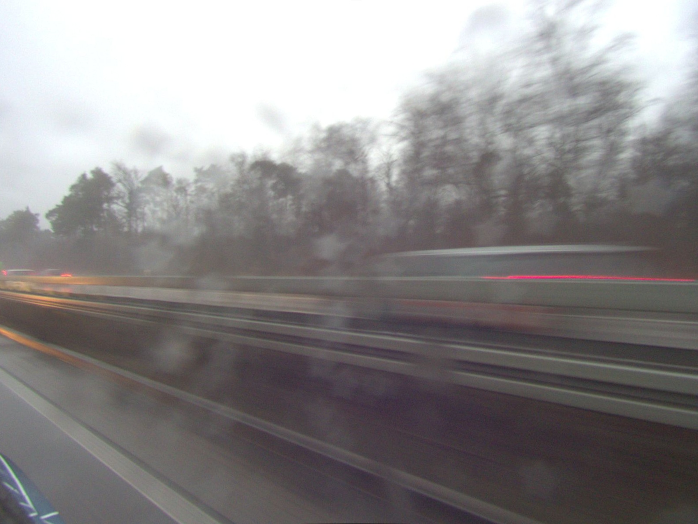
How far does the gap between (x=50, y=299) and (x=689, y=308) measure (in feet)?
49.6

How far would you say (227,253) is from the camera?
53.2 m

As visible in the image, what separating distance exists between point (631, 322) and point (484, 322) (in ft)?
3.44

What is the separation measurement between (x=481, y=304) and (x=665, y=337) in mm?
1226

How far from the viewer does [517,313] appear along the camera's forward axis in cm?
335

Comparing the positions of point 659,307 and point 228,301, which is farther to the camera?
point 228,301

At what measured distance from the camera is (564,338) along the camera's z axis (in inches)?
140

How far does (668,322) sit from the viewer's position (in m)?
2.64

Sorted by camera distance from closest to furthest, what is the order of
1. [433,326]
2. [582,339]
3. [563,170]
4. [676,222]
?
[582,339], [676,222], [433,326], [563,170]

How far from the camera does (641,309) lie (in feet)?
8.87

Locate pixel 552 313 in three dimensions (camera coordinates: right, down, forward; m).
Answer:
(1.46, 0.36, 3.09)

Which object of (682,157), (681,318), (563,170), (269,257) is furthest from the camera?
(269,257)

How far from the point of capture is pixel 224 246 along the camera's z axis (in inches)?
2086

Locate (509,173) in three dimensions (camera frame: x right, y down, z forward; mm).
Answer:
(9858, -5254, 26449)

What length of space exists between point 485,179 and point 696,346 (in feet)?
99.5

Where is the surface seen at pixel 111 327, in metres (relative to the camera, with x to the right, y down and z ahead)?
(-5.74, 1.54, 10.65)

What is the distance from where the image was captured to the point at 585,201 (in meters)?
25.9

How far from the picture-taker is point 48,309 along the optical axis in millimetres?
10942

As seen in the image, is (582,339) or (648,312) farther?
(582,339)

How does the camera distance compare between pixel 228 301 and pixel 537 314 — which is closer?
pixel 537 314

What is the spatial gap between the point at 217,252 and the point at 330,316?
167ft

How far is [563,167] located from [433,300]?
2965cm

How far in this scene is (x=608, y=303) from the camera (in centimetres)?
288
